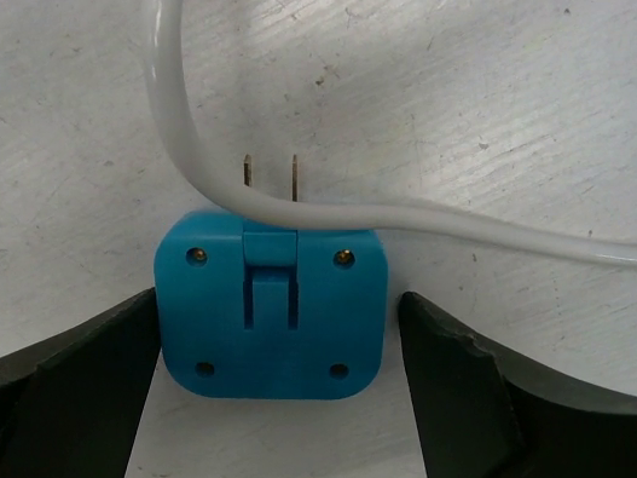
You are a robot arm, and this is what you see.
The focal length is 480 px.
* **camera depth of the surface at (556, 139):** 5 inches.
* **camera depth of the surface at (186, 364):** 5 inches.
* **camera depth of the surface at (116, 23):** 5 inches.
